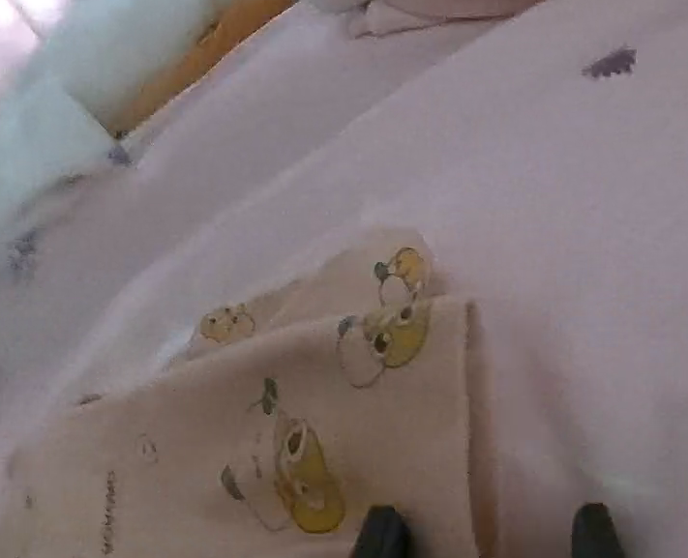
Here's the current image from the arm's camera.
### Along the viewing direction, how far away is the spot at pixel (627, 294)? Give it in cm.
12.5 cm

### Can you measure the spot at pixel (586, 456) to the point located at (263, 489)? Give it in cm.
8.1 cm

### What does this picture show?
It shows a folded beige cloth with a pattern of yellow and green fruit-like shapes lying on a pale pinkish fabric surface, with two dark gripper tips at the bottom edge.

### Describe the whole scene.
A beige cloth printed with cartoon-like yellow and green designs lies folded on a pale pinkish sheet that has a few dark printed marks. Toward the top left there is some pale bluish material and an orange-brown strip, all rather blurry. Two dark gripper tips poke in at the bottom of the view.

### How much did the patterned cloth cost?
The photo doesn't show what it cost.

